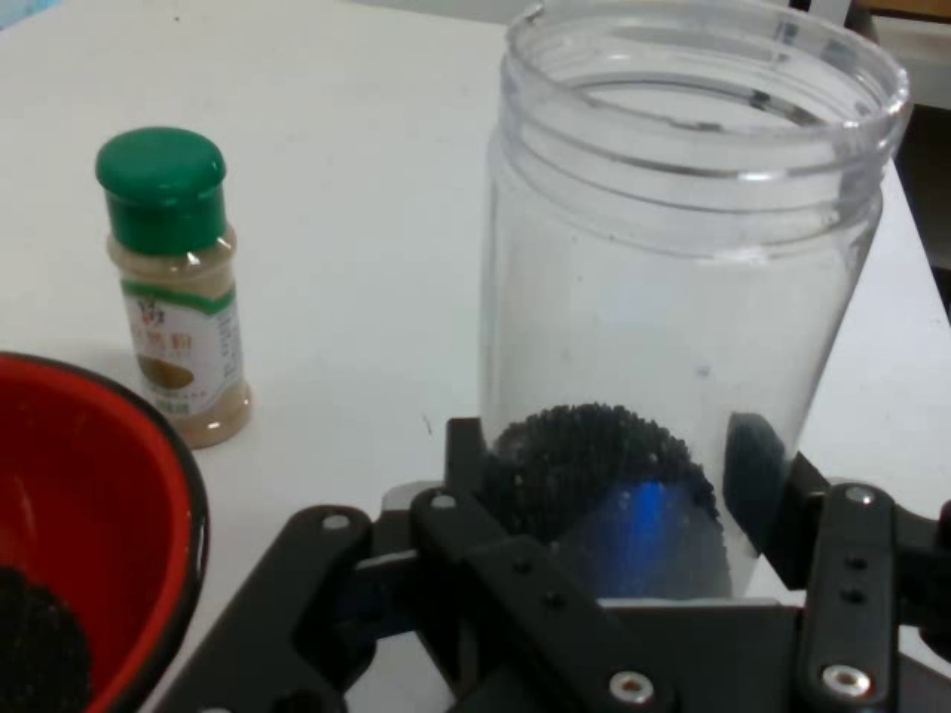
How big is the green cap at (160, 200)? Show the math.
Physical size ≈ 4.0 cm
Edge pixels: (160, 128), (160, 254)
Size in pixels = 254 − 128 = 126 px
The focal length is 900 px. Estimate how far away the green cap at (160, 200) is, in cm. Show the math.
Depth = focal length × physical size ÷ size in pixels = 900 × 4.0 ÷ 126 = 28.6 cm
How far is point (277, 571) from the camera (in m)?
0.125
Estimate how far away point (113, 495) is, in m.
0.249
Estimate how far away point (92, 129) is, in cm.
51.0
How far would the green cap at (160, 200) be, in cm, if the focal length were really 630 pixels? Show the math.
Depth = focal length × physical size ÷ size in pixels = 630 × 4.0 ÷ 126 = 20.0 cm
